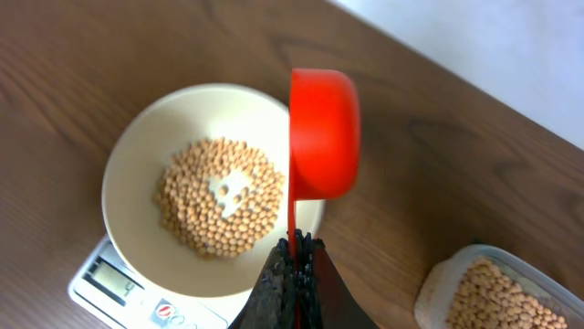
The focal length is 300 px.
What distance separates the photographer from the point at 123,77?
1.150 ft

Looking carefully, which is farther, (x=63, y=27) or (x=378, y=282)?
(x=63, y=27)

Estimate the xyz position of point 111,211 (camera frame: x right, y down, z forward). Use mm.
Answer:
(-131, 36, 218)

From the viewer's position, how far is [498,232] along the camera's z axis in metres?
0.355

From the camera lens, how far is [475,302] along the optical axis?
0.276m

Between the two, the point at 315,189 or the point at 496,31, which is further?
the point at 496,31

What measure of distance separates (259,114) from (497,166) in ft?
1.054

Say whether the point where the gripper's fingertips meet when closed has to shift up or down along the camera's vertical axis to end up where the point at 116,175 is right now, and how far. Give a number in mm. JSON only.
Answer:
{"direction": "up", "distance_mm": 26}

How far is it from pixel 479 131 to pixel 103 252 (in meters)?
0.461

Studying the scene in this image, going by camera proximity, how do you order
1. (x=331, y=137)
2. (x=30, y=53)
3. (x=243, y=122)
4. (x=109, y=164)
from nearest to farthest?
(x=331, y=137) < (x=109, y=164) < (x=243, y=122) < (x=30, y=53)

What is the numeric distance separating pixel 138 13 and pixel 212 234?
0.302 m

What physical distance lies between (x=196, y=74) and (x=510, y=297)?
0.416m

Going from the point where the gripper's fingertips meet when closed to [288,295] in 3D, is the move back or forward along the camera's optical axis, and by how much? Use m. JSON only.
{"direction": "back", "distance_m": 0.026}

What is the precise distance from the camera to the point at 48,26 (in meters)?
0.356

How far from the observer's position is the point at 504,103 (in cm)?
40.4

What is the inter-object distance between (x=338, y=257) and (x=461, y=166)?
19.6cm

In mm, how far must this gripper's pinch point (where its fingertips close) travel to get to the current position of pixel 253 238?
191

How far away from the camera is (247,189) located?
0.290 meters

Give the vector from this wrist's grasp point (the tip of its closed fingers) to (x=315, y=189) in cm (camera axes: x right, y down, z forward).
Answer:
(0.9, -2.6, 0.7)

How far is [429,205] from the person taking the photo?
0.354m

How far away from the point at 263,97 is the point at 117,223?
0.149 metres

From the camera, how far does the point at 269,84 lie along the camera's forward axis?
0.370 m

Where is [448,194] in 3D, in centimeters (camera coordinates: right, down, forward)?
(19.5, 3.8, 36.1)

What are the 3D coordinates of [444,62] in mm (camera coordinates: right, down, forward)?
(211, -136, 398)

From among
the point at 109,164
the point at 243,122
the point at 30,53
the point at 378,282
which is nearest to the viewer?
the point at 109,164

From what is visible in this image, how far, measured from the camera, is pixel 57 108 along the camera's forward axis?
0.332 m

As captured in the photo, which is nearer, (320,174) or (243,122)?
(320,174)
